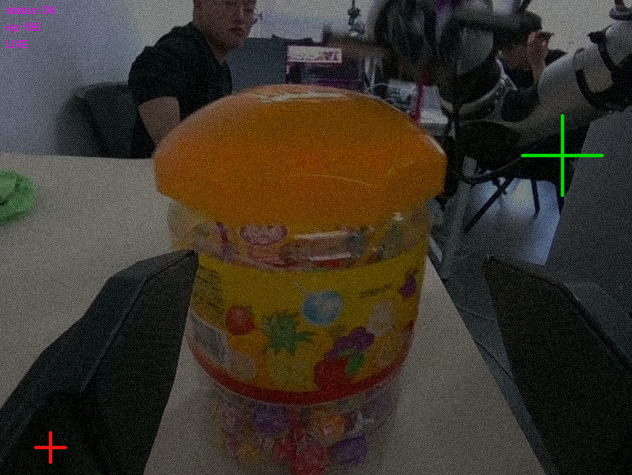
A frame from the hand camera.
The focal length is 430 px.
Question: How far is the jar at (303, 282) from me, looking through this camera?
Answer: Roughly 165 millimetres.

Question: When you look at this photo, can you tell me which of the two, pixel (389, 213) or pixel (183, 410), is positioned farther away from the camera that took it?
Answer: Pixel (183, 410).

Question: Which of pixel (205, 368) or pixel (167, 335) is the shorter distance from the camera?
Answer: Pixel (167, 335).

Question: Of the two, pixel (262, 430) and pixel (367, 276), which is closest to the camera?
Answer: Pixel (367, 276).

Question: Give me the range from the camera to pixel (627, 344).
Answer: Roughly 62 millimetres.

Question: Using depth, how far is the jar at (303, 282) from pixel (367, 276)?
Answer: Roughly 26 millimetres.

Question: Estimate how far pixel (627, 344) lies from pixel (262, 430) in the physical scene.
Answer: Roughly 181 millimetres.

